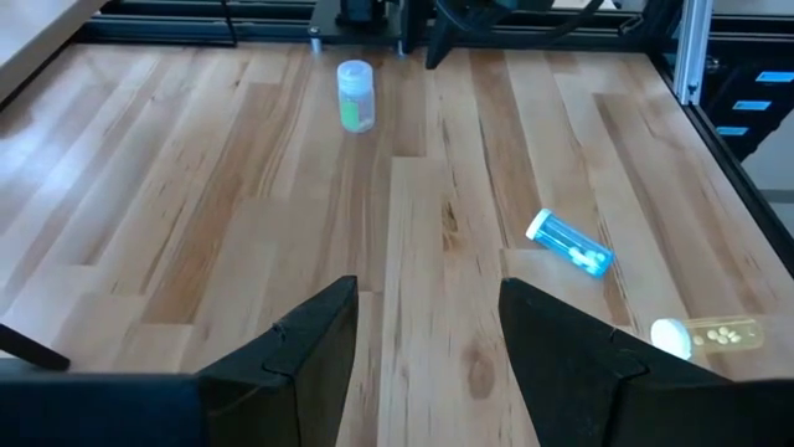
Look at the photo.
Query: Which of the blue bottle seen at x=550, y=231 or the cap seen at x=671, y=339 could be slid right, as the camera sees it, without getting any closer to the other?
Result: the cap
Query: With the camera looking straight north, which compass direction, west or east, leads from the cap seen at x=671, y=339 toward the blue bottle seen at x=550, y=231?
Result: west
